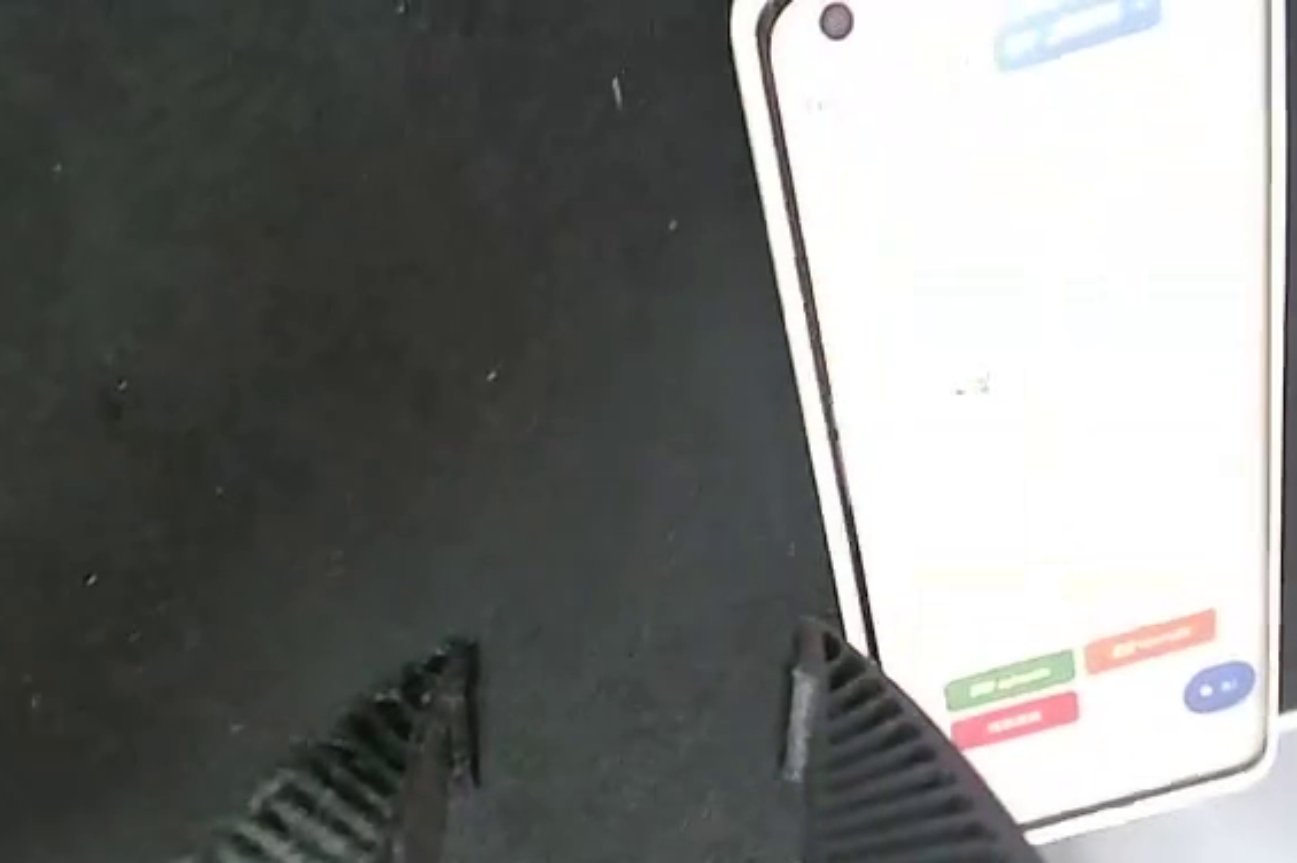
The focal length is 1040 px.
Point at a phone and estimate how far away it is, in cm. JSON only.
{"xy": [1020, 343], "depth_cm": 16.6}
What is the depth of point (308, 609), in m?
0.184
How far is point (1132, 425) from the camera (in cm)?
17.4
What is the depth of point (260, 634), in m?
0.186
